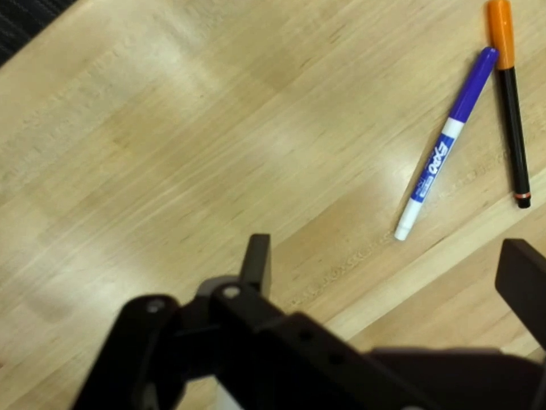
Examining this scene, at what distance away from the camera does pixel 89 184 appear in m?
0.26

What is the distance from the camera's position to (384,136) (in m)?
0.27

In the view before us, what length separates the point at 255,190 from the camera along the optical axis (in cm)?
27.2

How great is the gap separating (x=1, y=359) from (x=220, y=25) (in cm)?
27.1

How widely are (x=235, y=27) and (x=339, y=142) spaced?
0.09 metres

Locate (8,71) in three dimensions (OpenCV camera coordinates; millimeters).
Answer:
(-141, -72, 239)

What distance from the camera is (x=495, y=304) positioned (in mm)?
330

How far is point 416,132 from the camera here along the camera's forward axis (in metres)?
0.27

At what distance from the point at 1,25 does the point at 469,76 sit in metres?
0.99

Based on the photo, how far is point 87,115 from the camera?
24.9 centimetres

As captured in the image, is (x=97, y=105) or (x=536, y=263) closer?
(x=536, y=263)

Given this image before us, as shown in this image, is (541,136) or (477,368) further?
(541,136)

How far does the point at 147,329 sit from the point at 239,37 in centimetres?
18.5

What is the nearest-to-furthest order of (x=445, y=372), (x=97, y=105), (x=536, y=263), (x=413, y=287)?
(x=445, y=372)
(x=536, y=263)
(x=97, y=105)
(x=413, y=287)

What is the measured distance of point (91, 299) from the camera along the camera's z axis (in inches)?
11.59

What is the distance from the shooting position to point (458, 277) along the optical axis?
1.035 feet

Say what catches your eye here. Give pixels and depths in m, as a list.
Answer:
- purple marker (445, 143): 0.260 m

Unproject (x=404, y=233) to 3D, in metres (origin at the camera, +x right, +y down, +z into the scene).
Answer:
(0.092, 0.020, 0.286)
